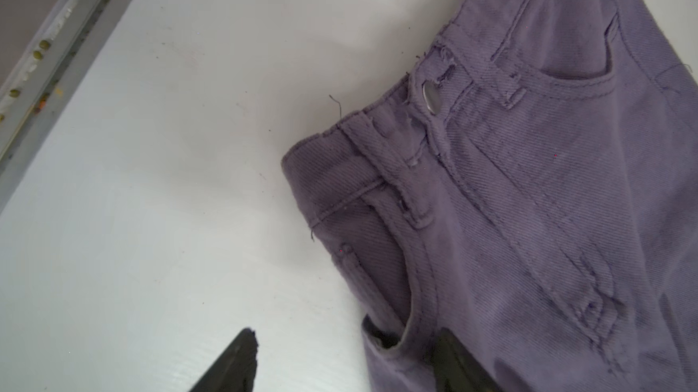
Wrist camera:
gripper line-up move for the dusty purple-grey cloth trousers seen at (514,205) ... right 3.6 inches / up 0.6 inches
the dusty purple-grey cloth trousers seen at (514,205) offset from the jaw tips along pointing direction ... 2.4 inches
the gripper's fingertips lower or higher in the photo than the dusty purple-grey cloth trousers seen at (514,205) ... lower
